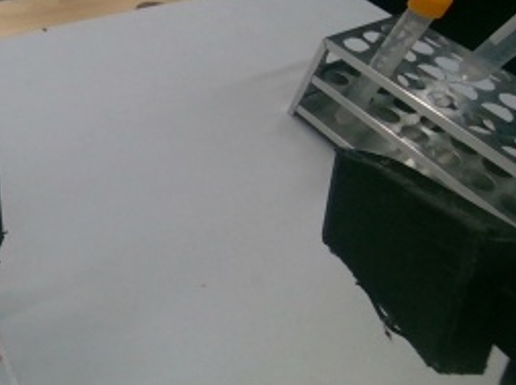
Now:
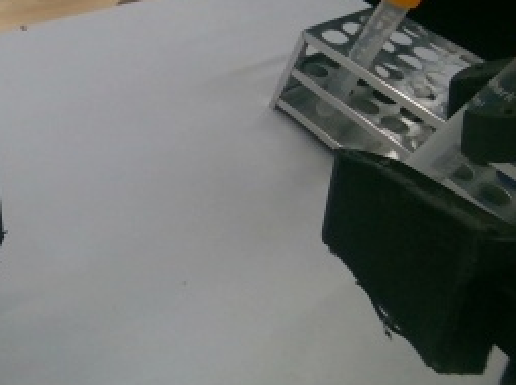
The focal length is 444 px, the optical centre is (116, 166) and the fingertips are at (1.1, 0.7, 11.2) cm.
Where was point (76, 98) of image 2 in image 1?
[95, 100]
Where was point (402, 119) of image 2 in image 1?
[422, 128]
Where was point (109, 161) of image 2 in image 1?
[126, 163]
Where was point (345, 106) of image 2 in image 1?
[365, 114]
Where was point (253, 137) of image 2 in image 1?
[271, 143]
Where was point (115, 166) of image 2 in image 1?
[132, 167]
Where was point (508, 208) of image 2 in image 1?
out of view
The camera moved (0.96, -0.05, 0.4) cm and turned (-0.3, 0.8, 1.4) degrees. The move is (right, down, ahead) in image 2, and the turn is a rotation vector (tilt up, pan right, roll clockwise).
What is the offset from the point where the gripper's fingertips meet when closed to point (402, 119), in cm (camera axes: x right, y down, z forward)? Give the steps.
In image 1: (422, 128)
Lens distortion: small
With the camera's turn undone = (422, 128) rotated by (0.3, -0.8, -1.4) degrees = (412, 119)
Shift in x = 412 - 402 = 10 px
Pixels from centre = 412 - 116 = 296 px
Depth = (focal length * move right - pixels from centre * move ahead) / shift = (444 * 0.96 - 296 * 0.4) / 10 = (426.24 - 118.4) / 10 = 307.84 / 10 = 30.8 cm
Right of the camera ≈ 20.1 cm
Down from the camera ≈ -3.3 cm
Offset = (right, down, depth) - fingertips = (20.1, -3.3, 30.8) - (1.1, 0.7, 11.2) = (19.0, -4.0, 19.6) cm
Between the fingers? no
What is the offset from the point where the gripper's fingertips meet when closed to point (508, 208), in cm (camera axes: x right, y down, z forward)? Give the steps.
In image 1: out of view, so can't triangulate
Estimated depth ≈ 25.8 cm
Right of the camera ≈ 23.1 cm
Down from the camera ≈ 2.5 cm
Offset = (right, down, depth) - fingertips = (23.1, 2.5, 25.8) - (1.1, 0.7, 11.2) = (22.0, 1.8, 14.6) cm
Between the fingers? no
